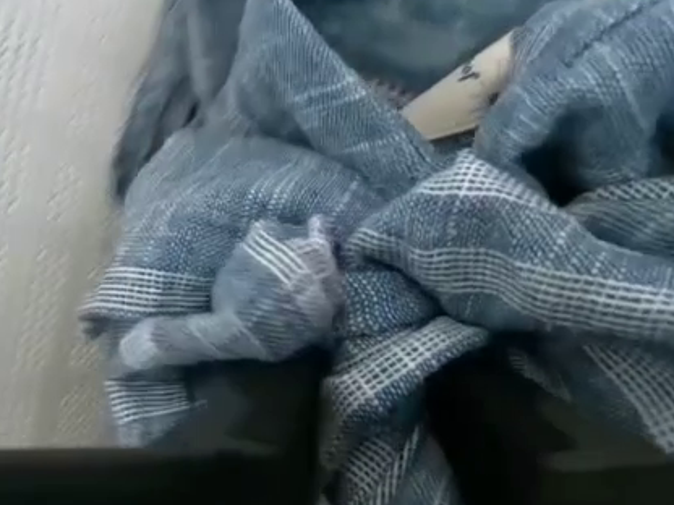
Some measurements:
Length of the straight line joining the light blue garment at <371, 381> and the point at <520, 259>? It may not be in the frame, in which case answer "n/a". approximately 2.9 cm
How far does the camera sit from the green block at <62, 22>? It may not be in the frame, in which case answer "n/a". n/a
